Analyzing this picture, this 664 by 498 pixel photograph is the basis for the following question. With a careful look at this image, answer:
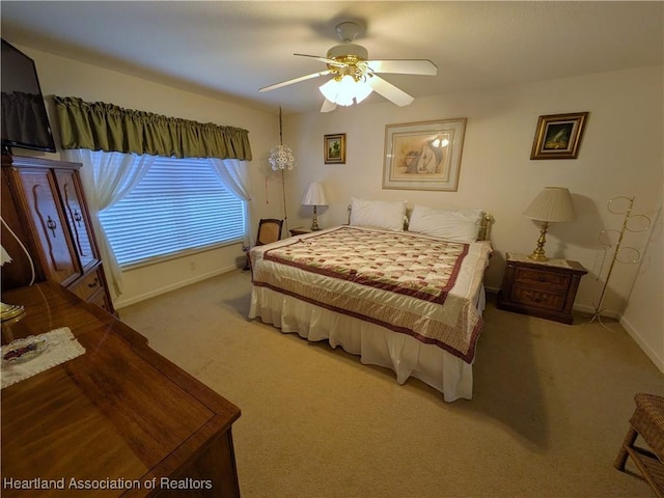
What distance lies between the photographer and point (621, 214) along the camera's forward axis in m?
2.42

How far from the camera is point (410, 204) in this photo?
3404 millimetres

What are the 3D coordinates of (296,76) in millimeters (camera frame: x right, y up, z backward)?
(-342, 1651, -2512)

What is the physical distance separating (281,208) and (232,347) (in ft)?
9.16

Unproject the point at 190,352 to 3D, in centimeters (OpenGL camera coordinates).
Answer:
(-113, -83, -210)

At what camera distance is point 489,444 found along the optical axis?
1375 mm

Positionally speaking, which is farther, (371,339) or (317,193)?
(317,193)

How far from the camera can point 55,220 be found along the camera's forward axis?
1.66 metres

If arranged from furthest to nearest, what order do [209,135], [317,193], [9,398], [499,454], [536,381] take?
[317,193], [209,135], [536,381], [499,454], [9,398]

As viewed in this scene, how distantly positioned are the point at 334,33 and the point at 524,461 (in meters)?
2.70

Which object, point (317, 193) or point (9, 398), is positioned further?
point (317, 193)

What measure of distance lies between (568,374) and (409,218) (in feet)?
6.86

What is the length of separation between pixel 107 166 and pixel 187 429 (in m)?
2.86

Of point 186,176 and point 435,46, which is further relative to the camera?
point 186,176

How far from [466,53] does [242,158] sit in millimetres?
2774

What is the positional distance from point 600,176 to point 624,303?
4.03 feet

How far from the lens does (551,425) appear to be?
1473 millimetres

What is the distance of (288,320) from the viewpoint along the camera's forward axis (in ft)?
7.59

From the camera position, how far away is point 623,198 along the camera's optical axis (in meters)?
2.40

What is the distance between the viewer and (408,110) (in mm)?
3199

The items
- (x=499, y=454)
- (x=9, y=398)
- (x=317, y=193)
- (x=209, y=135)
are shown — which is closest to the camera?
(x=9, y=398)

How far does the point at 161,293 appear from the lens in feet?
10.2

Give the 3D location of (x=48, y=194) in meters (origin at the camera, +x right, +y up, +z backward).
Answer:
(-1.74, 0.33, -1.61)
